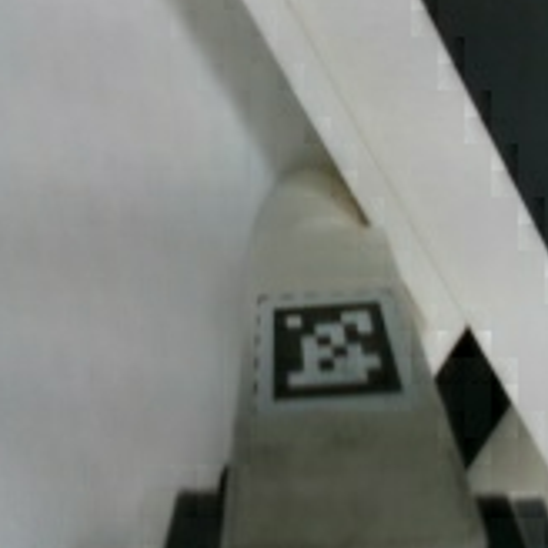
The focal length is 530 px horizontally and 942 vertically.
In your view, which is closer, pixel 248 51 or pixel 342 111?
pixel 342 111

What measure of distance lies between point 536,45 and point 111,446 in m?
0.136

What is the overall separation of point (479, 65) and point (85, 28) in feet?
0.339

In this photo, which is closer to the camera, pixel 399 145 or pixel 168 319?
pixel 399 145

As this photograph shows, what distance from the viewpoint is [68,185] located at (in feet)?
0.470

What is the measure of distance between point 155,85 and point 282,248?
0.187ft

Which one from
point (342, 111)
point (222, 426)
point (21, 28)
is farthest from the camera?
point (222, 426)

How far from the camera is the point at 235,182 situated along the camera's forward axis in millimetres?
144

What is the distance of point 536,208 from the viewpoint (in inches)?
5.86

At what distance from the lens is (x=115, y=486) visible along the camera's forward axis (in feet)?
0.530

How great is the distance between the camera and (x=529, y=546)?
0.241 feet

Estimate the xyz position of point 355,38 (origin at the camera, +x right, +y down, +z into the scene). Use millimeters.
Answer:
(17, -28, 110)

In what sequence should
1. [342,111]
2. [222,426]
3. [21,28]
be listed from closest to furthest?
[342,111]
[21,28]
[222,426]

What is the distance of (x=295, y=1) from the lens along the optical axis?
4.27 inches

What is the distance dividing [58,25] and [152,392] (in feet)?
0.200

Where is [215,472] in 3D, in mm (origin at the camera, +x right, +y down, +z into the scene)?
(-18, 34, 162)

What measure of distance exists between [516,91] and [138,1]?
10.2 centimetres

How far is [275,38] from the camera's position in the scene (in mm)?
111

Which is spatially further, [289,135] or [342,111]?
[289,135]

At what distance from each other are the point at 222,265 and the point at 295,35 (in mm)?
51

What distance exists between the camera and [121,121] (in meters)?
0.140

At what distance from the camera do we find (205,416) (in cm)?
15.8

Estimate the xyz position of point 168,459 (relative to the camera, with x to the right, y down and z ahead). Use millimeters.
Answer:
(-31, 31, 160)
